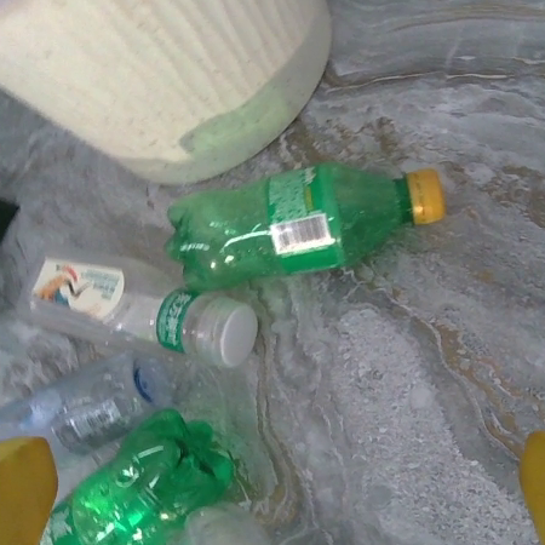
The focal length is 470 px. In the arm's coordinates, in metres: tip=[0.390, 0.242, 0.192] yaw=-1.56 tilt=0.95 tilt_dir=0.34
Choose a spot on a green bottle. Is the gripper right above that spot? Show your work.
Green bottle: at (313, 218)
Where the gripper would land: (427, 480)
Gap right in the picture ≈ -0.033 m
Gap up in the picture ≈ 0.127 m
Picture right, in the arm's axes = (cos(yaw), sin(yaw)) = (cos(-1.56), sin(-1.56)) = (0.011, -1.000)
Picture up, in the arm's axes = (-sin(yaw), cos(yaw)) = (1.000, 0.011)
Move = gap right * picture right + gap up * picture up = -0.033 * (0.011, -1.000) + 0.127 * (1.000, 0.011) = (0.127, 0.034) m
New position = tip + move = (0.390, 0.242) + (0.127, 0.034) = (0.517, 0.276) m
Length of the move = sqrt(0.127^2 + 0.034^2) = 0.131 m
Lined up (within 0.02 m)? 0.131 >= 0.02, so no
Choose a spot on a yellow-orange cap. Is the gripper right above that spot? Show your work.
Yellow-orange cap: at (429, 205)
Where the gripper would land: (427, 480)
Gap right in the picture ≈ 0.024 m
Gap up in the picture ≈ 0.135 m
Picture right, in the arm's axes = (cos(yaw), sin(yaw)) = (cos(-1.56), sin(-1.56)) = (0.011, -1.000)
Picture up, in the arm's axes = (-sin(yaw), cos(yaw)) = (1.000, 0.011)
Move = gap right * picture right + gap up * picture up = 0.024 * (0.011, -1.000) + 0.135 * (1.000, 0.011) = (0.135, -0.023) m
New position = tip + move = (0.390, 0.242) + (0.135, -0.023) = (0.525, 0.219) m
Length of the move = sqrt(0.135^2 + (-0.023)^2) = 0.137 m
Lined up (within 0.02 m)? 0.137 >= 0.02, so no
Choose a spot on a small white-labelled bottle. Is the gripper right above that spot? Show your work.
Small white-labelled bottle: at (108, 299)
Where the gripper would land: (427, 480)
Gap right in the picture ≈ -0.166 m
Gap up in the picture ≈ 0.104 m
Picture right, in the arm's axes = (cos(yaw), sin(yaw)) = (cos(-1.56), sin(-1.56)) = (0.011, -1.000)
Picture up, in the arm's axes = (-sin(yaw), cos(yaw)) = (1.000, 0.011)
Move = gap right * picture right + gap up * picture up = -0.166 * (0.011, -1.000) + 0.104 * (1.000, 0.011) = (0.102, 0.167) m
New position = tip + move = (0.390, 0.242) + (0.102, 0.167) = (0.492, 0.409) m
Length of the move = sqrt(0.102^2 + 0.167^2) = 0.196 m
Lined up (within 0.02 m)? 0.196 >= 0.02, so no
